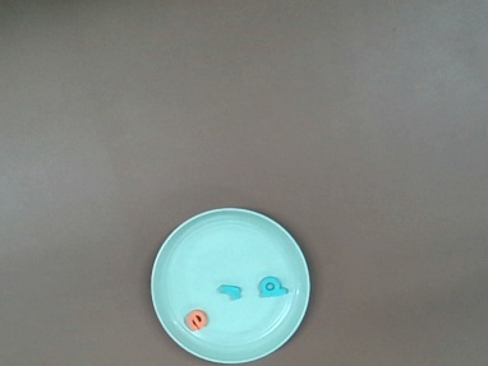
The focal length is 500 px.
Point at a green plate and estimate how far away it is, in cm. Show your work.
Location: (242, 333)
Edge pixels: (151, 286), (309, 286)
Span in the image = 309 - 151 = 158 px
True span ≈ 19.9 cm
Depth = focal length · true span / span in the image = 500 · 19.9 / 158 = 63.0 cm
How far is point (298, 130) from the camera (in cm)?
61.1
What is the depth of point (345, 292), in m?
0.64
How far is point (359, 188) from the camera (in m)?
0.62
